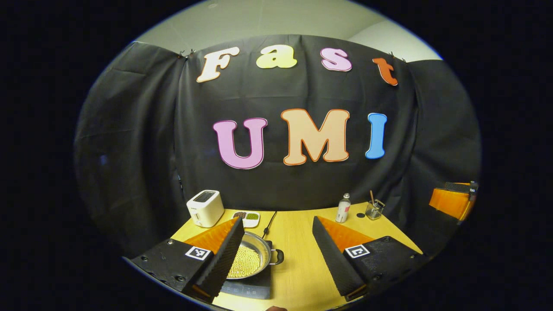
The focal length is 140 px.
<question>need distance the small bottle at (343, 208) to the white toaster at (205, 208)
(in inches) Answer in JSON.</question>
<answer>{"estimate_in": 25.8}</answer>
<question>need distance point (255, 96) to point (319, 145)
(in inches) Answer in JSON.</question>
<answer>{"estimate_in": 16.5}</answer>
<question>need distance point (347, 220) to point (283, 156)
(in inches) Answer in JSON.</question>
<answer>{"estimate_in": 20.3}</answer>
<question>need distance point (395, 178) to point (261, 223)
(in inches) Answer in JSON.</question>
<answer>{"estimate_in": 35.3}</answer>
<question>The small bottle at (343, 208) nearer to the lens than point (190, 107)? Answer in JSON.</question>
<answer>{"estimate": true}</answer>
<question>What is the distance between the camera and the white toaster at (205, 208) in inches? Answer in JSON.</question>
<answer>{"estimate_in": 21.9}</answer>
